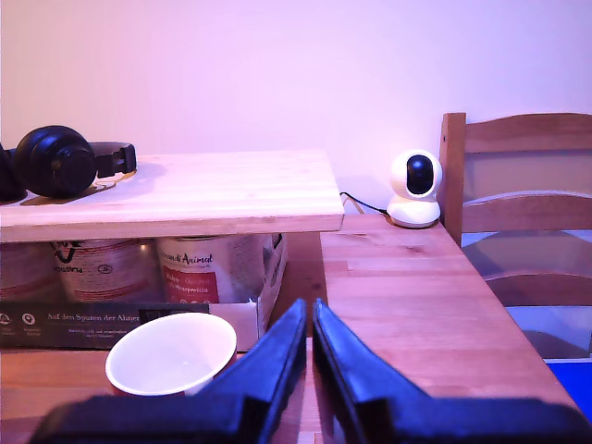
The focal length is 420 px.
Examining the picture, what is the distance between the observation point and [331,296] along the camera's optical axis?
48.7 centimetres

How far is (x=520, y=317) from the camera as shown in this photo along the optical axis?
808 millimetres

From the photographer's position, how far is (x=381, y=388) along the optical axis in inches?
3.18

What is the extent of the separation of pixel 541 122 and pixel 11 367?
2.716 feet

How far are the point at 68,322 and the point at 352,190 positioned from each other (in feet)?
1.711

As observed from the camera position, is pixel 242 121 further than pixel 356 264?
Yes

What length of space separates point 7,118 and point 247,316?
610 mm

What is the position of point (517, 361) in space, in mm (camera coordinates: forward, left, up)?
(380, -194, -125)

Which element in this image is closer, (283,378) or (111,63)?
(283,378)

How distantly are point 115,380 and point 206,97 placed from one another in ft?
1.814

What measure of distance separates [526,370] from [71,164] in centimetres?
46.5

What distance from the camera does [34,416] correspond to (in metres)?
0.333

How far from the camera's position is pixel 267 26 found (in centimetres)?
67.0

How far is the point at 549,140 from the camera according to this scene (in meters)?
0.747

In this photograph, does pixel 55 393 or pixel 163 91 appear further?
pixel 163 91

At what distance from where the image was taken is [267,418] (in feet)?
0.237

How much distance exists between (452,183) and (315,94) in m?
0.284

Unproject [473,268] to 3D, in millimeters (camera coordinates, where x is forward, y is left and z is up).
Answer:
(540, -220, -60)

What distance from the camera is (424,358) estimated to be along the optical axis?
386 mm

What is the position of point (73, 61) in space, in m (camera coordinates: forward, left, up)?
(0.681, 0.367, 0.259)

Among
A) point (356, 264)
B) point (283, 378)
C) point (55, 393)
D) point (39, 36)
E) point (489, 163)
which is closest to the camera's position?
point (283, 378)

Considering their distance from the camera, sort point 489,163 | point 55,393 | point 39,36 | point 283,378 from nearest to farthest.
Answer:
point 283,378 < point 55,393 < point 39,36 < point 489,163

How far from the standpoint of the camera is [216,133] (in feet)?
2.417
